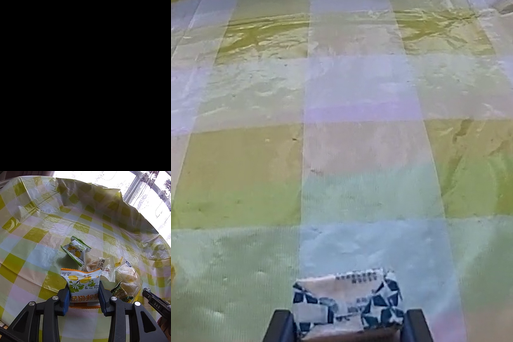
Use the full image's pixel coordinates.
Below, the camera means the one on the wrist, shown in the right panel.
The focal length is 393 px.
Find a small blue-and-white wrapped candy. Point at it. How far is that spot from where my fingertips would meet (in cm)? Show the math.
Where the fingertips would meet: at (352, 331), depth: about 12.9 cm
Small blue-and-white wrapped candy: at (348, 308), depth: about 11.8 cm
Forward = object depth - fingertip depth = 11.8 - 12.9 = -1.1 cm
Right of the fingertips: about -0.1 cm
Down from the fingertips: about -1.1 cm
Total distance = sqrt(forward^2 + right^2 + down^2) = sqrt((-1.1)^2 + (-0.1)^2 + (-1.1)^2) = 1.6 cm
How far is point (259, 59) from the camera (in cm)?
20.9
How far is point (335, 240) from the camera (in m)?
0.147
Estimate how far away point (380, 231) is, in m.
0.149
